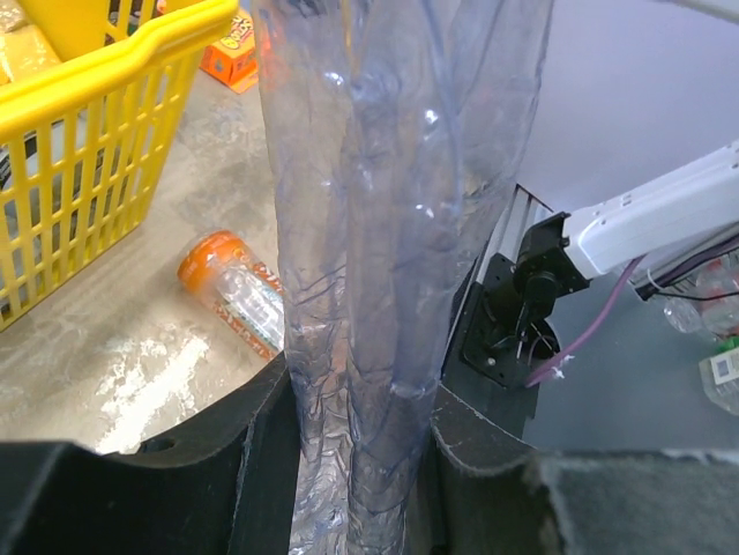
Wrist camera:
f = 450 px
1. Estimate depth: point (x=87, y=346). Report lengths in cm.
Roughly 35.7 cm.
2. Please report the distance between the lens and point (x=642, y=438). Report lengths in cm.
Roughly 59.1 cm.
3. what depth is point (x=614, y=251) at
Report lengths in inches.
Roughly 17.2 in.
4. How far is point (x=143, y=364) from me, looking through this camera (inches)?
Roughly 14.6 in.
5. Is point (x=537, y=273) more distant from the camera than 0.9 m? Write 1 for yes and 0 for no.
0
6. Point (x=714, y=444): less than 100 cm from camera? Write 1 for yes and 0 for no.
1
